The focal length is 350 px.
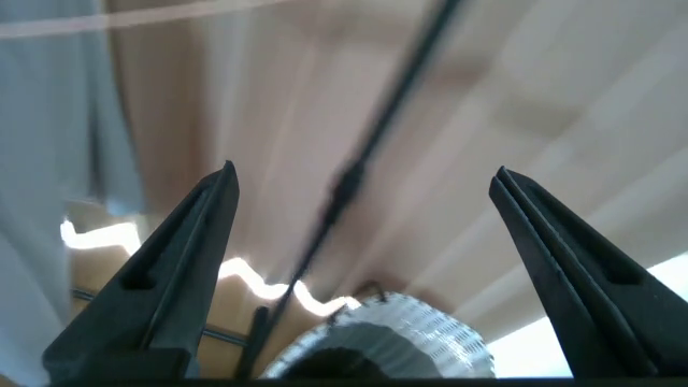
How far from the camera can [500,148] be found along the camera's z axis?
2.022 feet

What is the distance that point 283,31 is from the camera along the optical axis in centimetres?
48.4

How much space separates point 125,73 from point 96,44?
5.2cm

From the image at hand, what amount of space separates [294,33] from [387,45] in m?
0.132

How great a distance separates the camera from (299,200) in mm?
741

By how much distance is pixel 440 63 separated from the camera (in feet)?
1.715

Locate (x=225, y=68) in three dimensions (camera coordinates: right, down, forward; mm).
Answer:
(-183, -195, 534)

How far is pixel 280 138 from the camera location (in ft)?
2.054

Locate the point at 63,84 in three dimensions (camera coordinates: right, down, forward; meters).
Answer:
(-0.449, -0.178, 0.553)

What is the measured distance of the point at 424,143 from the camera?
24.82 inches

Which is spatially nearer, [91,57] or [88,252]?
[91,57]

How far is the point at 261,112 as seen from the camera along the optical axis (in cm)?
58.5

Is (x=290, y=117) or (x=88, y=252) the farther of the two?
(x=88, y=252)

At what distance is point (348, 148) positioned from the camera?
63.4 centimetres

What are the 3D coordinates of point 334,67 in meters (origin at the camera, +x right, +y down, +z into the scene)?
(-0.015, -0.192, 0.523)

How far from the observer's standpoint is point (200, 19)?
484mm

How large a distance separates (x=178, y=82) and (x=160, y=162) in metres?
0.210

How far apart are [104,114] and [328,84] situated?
409mm

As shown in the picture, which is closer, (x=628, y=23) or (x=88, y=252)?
(x=628, y=23)

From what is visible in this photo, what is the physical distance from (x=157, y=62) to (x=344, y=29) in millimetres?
295

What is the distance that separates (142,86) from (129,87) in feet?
0.079
